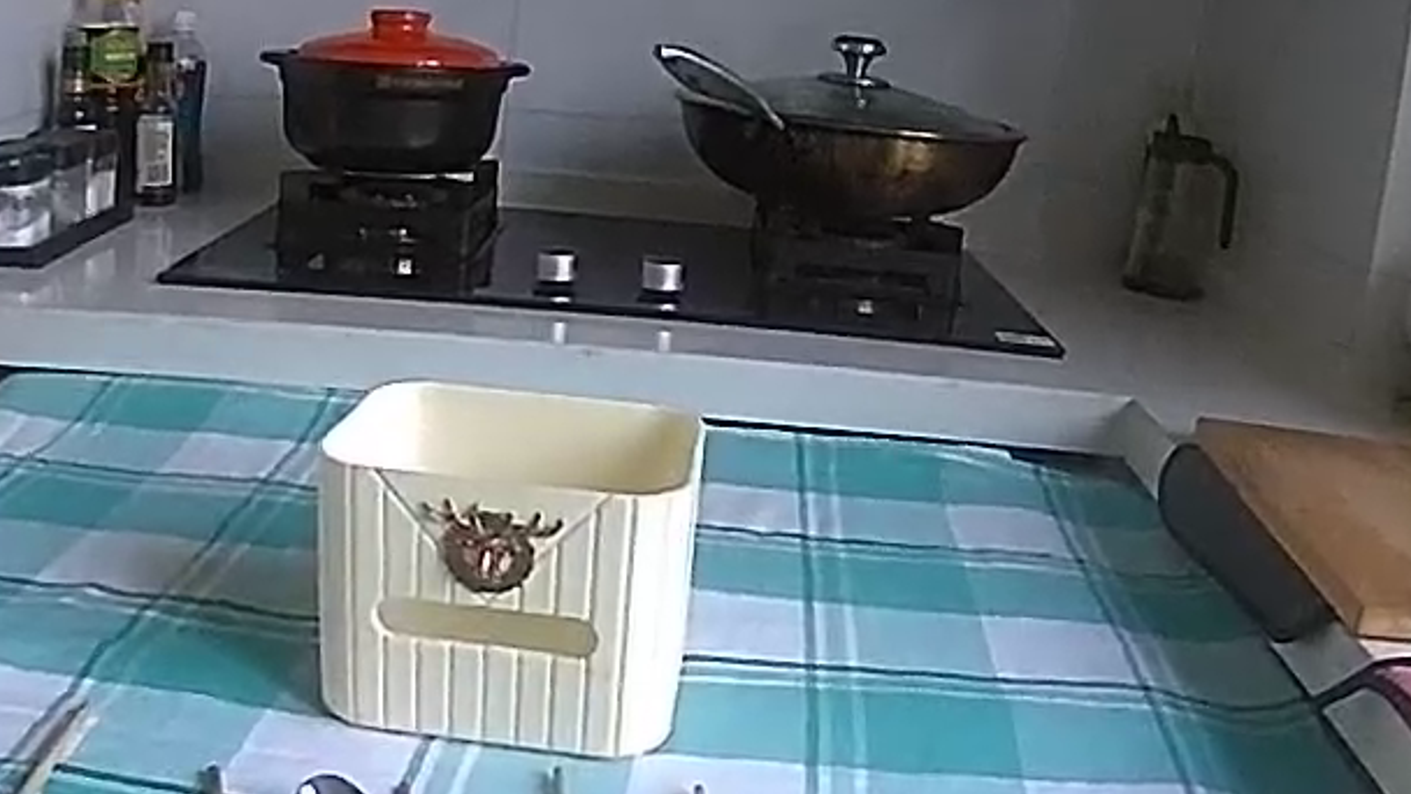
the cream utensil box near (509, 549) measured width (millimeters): 163
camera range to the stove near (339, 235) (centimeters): 125.3
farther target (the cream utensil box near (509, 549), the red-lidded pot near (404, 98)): red-lidded pot
